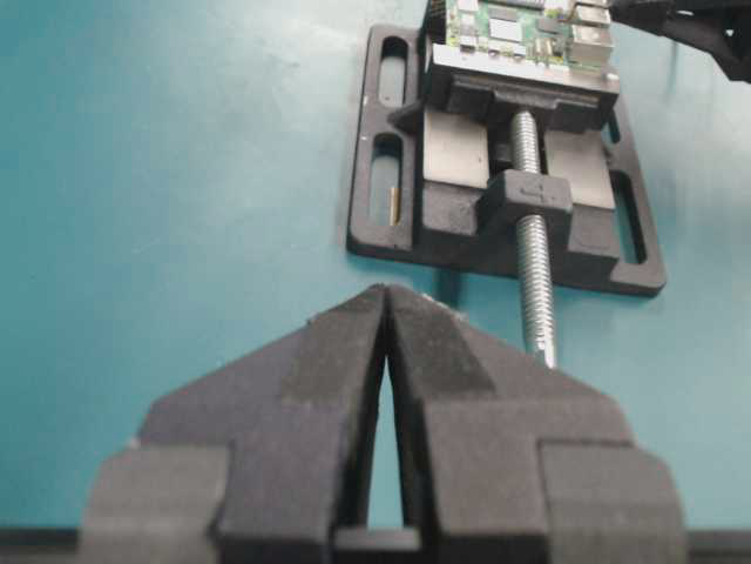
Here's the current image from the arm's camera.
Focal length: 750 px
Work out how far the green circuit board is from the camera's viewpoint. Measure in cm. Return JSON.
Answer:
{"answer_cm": 41.8}
